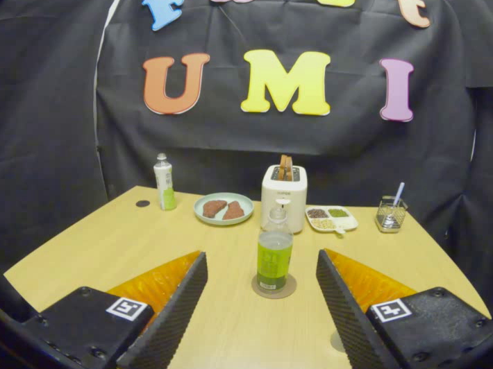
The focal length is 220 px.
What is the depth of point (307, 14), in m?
0.702
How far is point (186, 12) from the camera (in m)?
0.732
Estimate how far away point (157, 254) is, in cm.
44.7
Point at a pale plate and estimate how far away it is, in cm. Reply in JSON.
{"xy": [224, 195], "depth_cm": 76.8}
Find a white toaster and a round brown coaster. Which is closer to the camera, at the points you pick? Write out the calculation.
White toaster: pixel (277, 189), depth ≈ 55.0 cm
Round brown coaster: pixel (283, 293), depth ≈ 36.1 cm
Comparison: 36.1 < 55.0
Closer: round brown coaster
